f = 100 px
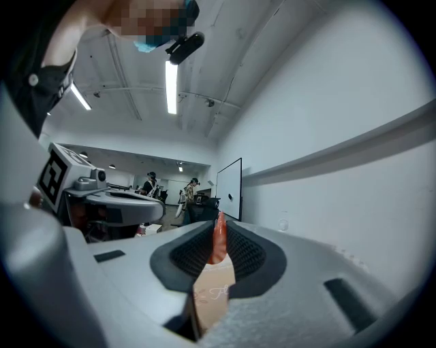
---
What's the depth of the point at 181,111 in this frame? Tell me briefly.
9.1 feet from the camera.
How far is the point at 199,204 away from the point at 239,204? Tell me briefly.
About 2.3 feet.
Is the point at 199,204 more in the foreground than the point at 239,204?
no
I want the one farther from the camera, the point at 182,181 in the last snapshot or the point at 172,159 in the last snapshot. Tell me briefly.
The point at 182,181 in the last snapshot sits farther back.
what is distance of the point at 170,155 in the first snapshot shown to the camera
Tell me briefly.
I'd estimate 10.8 feet.
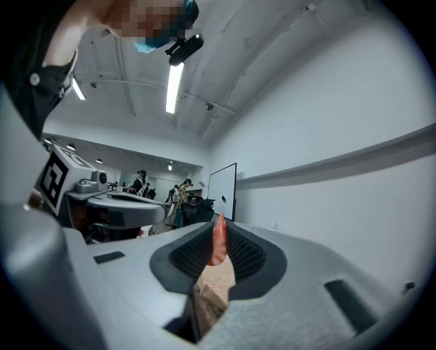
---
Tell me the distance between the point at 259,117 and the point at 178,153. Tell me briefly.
My estimate is 9.3 feet.
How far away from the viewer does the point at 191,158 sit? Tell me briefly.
Estimated at 11.8 feet.
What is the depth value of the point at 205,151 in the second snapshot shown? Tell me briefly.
Around 12.6 feet.
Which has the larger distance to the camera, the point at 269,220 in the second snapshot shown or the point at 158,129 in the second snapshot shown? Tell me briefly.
The point at 158,129 in the second snapshot shown, by depth.
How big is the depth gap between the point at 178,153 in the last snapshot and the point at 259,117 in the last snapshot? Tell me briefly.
6.4 feet behind.
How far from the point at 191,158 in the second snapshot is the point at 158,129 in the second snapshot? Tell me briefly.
roughly 5.4 feet
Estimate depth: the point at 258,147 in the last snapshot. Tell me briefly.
Maybe 4.7 feet.
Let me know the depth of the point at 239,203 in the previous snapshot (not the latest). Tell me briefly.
I'd estimate 4.5 feet.
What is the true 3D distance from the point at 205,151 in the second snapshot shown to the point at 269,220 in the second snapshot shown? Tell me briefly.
It's about 10.7 feet.
